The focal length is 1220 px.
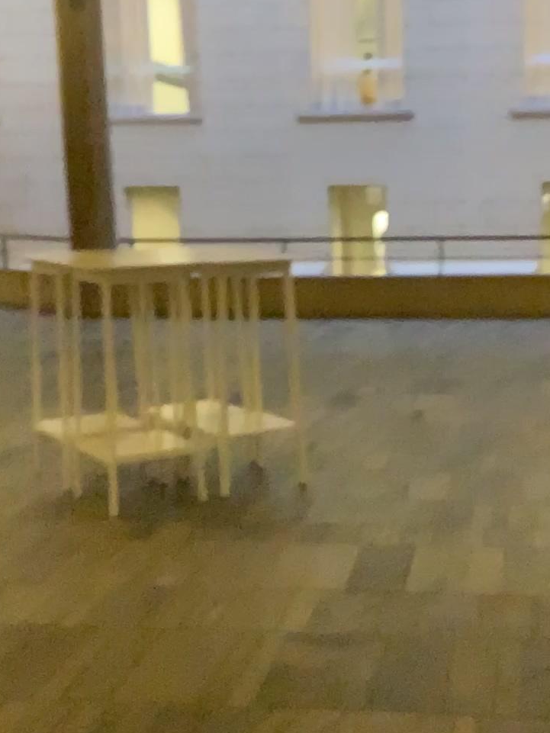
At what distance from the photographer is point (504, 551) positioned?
189 inches

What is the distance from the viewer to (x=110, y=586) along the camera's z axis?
15.3 ft

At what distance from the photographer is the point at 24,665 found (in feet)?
13.1

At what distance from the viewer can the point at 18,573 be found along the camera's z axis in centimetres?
480

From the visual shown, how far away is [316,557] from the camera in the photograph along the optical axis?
482cm

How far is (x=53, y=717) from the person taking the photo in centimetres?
360
